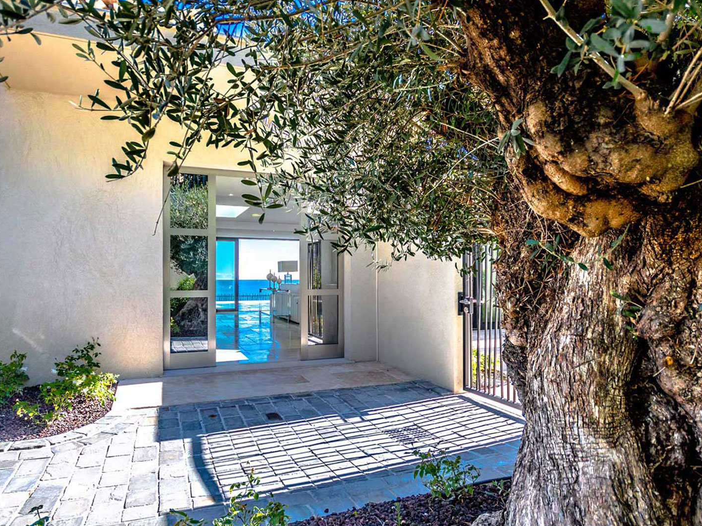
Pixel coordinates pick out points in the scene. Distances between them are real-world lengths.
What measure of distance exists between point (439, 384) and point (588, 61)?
5369 millimetres

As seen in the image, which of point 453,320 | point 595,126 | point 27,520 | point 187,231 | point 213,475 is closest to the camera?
point 595,126

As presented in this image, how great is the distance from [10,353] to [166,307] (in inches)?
76.9

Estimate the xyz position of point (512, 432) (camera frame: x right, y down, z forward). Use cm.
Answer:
(151, 160, 444)

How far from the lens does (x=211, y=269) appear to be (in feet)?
23.1

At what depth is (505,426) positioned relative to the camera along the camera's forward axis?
462 centimetres

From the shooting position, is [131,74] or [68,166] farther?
[68,166]

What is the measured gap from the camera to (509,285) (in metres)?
2.16

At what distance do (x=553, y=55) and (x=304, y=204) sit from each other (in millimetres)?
1758

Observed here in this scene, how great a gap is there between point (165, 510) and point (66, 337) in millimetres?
3931

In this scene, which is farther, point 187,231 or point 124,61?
point 187,231

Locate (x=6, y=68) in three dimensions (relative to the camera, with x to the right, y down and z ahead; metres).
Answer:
(-3.82, -2.16, 5.02)

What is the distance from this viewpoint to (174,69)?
4.68 feet

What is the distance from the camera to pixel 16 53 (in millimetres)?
4620

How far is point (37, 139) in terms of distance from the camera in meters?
5.75

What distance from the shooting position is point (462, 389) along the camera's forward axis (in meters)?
5.97

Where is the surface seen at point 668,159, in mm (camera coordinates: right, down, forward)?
(822, -269, 1245)

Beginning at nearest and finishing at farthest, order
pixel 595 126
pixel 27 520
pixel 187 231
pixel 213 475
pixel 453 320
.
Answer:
pixel 595 126 < pixel 27 520 < pixel 213 475 < pixel 453 320 < pixel 187 231

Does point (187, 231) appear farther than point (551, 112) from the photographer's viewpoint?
Yes

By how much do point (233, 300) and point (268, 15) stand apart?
59.6ft

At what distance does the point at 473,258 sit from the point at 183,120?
14.6 feet

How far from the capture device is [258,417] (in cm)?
487

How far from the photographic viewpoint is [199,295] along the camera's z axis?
6.98m
